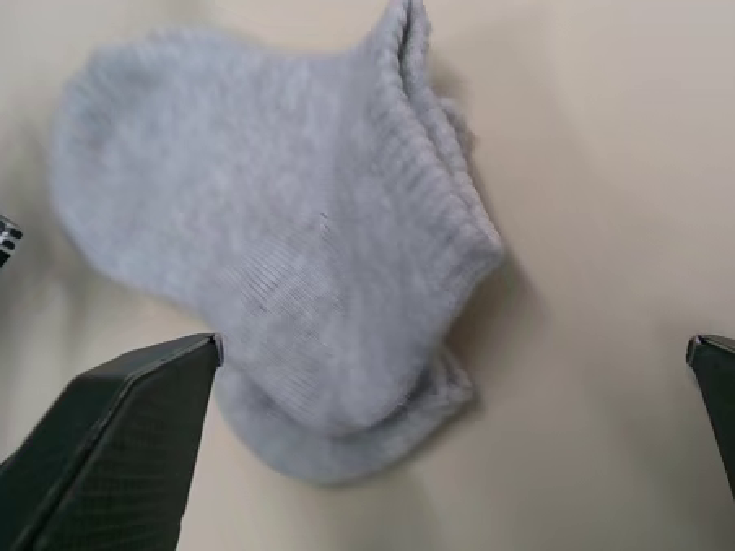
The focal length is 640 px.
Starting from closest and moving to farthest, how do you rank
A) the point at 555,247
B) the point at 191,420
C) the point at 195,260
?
1. the point at 191,420
2. the point at 555,247
3. the point at 195,260

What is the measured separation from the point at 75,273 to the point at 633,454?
22.8 cm

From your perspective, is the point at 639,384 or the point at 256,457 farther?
the point at 256,457

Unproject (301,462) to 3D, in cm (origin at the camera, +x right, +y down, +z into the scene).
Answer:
(-1.6, 4.6, 15.9)

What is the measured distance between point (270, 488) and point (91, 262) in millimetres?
114

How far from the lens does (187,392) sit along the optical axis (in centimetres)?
8.9

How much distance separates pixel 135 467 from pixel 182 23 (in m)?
0.22

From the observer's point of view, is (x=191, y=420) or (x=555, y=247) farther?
(x=555, y=247)

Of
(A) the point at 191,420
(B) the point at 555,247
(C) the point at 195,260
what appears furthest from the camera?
(C) the point at 195,260

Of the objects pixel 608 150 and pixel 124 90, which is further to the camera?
pixel 124 90

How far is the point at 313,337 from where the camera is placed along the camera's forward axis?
15.8cm

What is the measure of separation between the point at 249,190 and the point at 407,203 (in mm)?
75

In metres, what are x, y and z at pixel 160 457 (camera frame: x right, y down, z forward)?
(-0.025, 0.022, 0.079)

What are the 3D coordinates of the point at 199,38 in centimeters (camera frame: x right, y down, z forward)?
(-5.3, -7.5, 20.6)

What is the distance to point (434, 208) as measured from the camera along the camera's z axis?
0.390 feet

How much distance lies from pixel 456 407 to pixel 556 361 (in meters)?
0.02

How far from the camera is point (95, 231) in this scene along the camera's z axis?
230 mm

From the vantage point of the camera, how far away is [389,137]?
125 millimetres

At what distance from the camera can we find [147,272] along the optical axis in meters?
0.21

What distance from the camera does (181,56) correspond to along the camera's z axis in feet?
0.68

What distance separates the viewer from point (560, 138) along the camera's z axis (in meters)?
0.13

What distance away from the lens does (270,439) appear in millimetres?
168

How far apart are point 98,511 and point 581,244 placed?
3.70 inches
